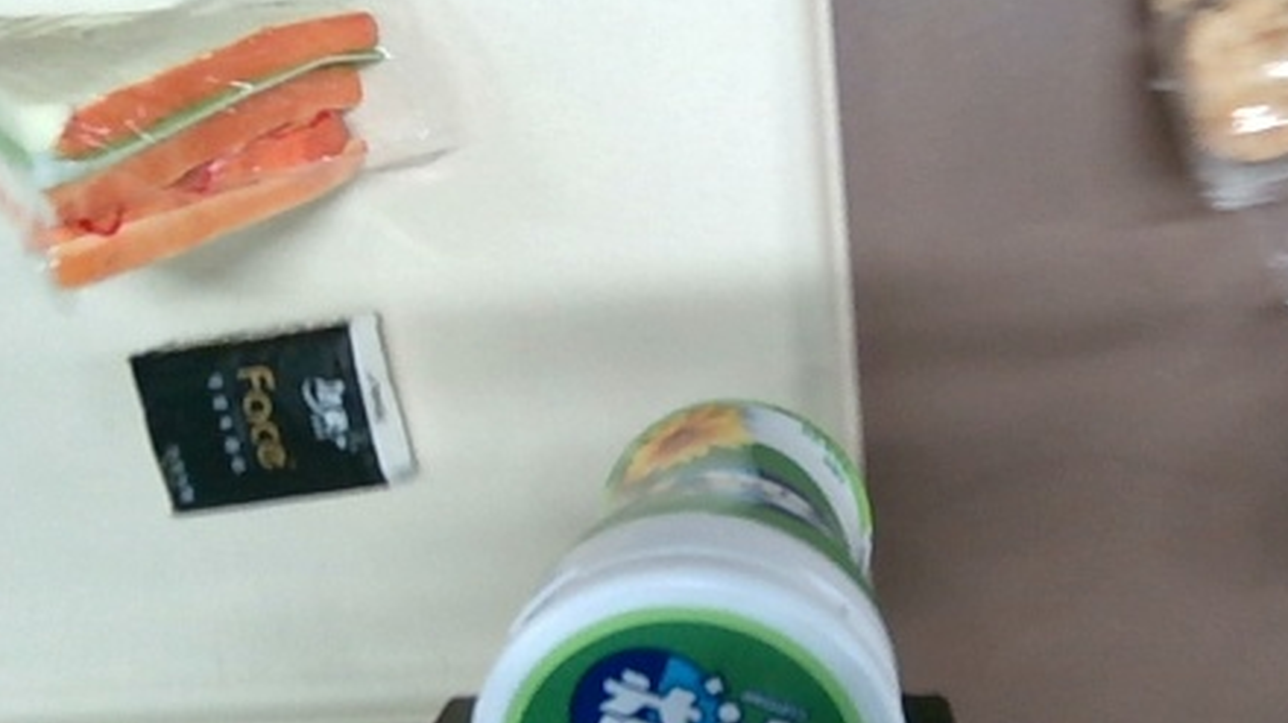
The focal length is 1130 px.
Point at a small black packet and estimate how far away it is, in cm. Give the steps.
Pixel: (267, 417)
Edges: (151, 436), (397, 395)
Apparent span = √((397 − 151)² + (436 − 395)²) = 249 px
True span ≈ 7.4 cm
Depth = focal length × true span / apparent span = 1130 × 7.4 / 249 = 33.6 cm
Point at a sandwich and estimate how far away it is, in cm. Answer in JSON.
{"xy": [130, 139], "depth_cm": 26.8}
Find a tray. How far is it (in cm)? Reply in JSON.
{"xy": [624, 250], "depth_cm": 35.8}
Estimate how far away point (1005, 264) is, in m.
0.356
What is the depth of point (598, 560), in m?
0.142
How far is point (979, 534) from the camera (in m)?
0.377
